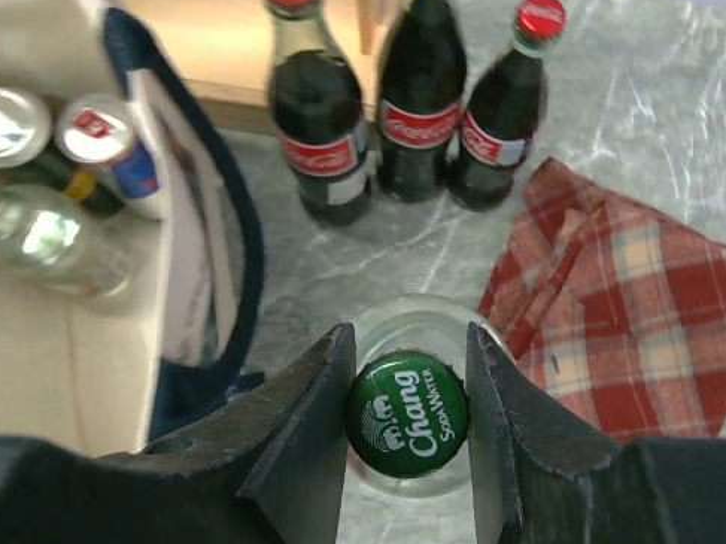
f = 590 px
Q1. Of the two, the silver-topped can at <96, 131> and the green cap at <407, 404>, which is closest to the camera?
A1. green cap

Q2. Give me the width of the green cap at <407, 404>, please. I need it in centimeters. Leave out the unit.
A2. 2.7

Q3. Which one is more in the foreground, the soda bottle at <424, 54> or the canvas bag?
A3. soda bottle

